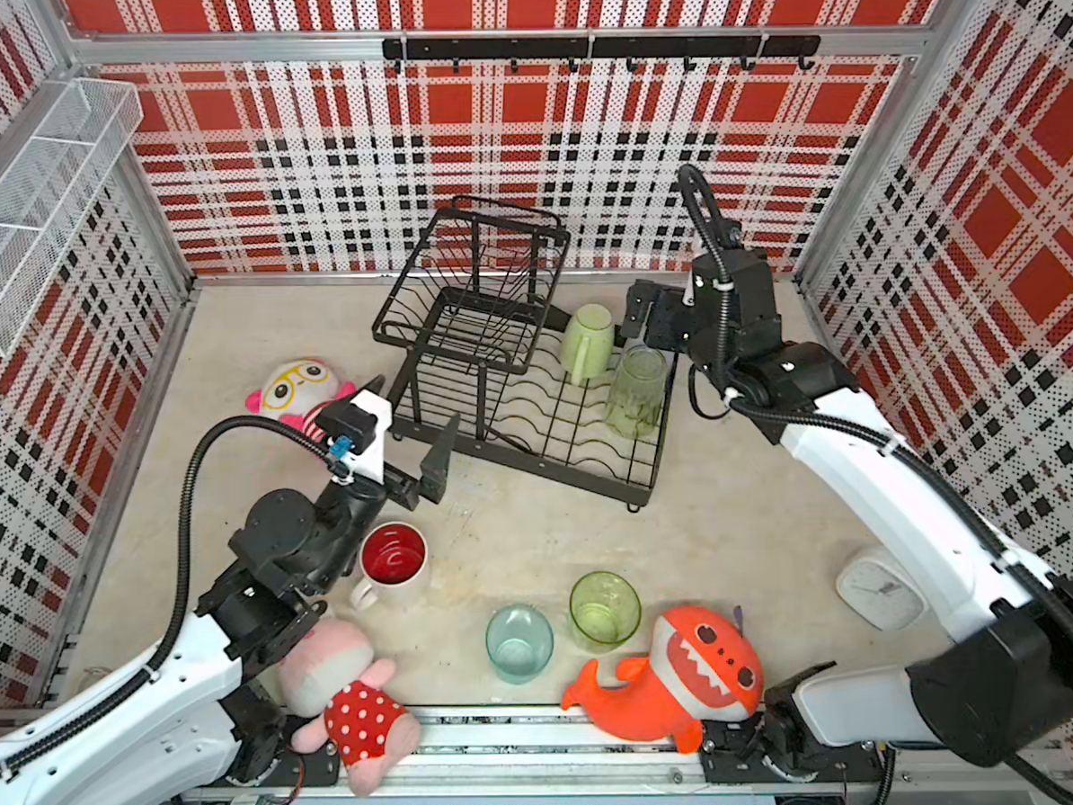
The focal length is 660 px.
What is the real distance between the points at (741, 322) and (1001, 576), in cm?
24.7
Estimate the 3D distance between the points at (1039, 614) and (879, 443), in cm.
14.7
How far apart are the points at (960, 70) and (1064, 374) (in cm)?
43.3
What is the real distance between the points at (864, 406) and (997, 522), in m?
0.507
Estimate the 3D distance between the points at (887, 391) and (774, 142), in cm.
43.8
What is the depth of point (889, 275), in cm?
104.0
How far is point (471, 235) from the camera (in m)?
1.003
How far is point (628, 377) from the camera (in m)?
0.913
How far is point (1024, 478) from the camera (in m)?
0.787
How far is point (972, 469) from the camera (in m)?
0.871
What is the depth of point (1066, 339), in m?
0.729
